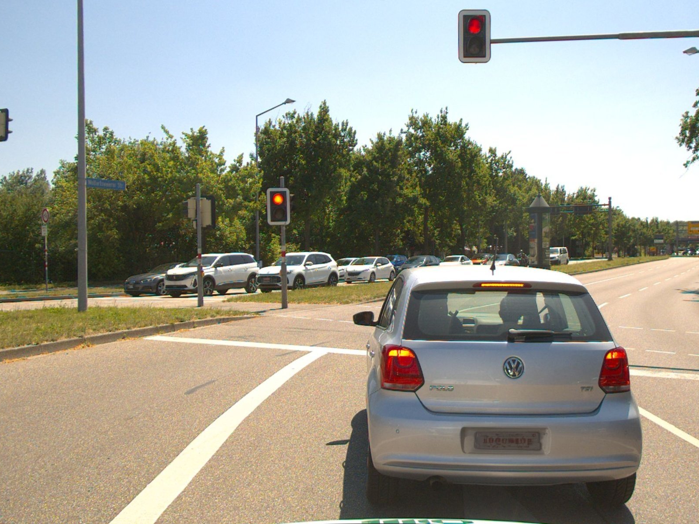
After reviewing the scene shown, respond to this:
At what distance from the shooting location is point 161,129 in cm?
3689

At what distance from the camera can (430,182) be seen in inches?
2362

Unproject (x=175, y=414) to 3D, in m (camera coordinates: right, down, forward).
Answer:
(-1.67, 1.40, 6.87)

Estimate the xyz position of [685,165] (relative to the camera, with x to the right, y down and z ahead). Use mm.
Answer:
(17659, -4838, 36348)

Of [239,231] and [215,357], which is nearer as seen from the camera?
[215,357]

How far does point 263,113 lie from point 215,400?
35986 millimetres

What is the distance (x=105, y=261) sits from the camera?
38403 millimetres

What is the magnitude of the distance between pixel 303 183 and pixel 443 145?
18.3 m

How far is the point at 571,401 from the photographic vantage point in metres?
3.86

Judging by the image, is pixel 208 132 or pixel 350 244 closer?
pixel 208 132

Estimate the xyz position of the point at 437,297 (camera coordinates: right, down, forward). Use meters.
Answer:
(0.54, 0.21, 4.28)

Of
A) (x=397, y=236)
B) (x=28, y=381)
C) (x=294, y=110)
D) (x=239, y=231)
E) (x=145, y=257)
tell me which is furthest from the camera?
(x=397, y=236)

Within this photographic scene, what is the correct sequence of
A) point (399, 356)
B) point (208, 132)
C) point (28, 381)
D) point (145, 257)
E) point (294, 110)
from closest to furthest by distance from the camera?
point (399, 356) < point (28, 381) < point (208, 132) < point (145, 257) < point (294, 110)

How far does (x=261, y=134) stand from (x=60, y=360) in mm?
38011

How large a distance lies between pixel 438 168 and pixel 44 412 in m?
53.4

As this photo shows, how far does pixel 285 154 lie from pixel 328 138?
3.25m

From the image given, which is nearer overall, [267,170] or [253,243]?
[267,170]

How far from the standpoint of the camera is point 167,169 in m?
39.9

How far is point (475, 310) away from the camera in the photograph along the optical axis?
4008 mm

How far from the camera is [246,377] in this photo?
9.09 m

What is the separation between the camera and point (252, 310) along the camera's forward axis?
1927 cm

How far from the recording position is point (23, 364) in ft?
33.1

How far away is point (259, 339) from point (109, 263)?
2820cm
